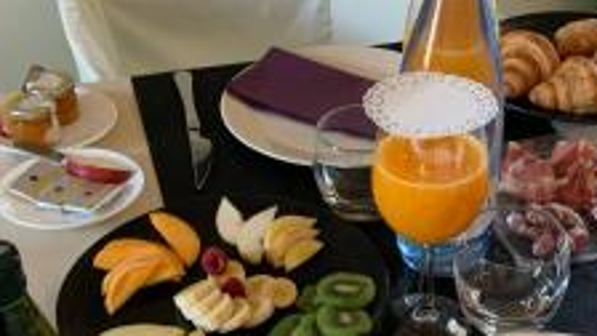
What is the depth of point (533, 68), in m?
1.200
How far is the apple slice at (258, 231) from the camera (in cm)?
94.5
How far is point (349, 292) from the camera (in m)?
0.880
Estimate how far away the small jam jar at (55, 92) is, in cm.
115.9
